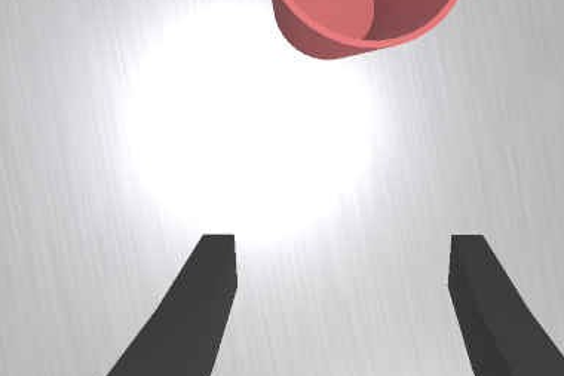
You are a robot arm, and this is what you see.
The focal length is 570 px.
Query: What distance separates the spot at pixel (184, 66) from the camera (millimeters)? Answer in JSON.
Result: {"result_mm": 316}
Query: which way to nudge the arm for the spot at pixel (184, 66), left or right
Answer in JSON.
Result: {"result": "left"}
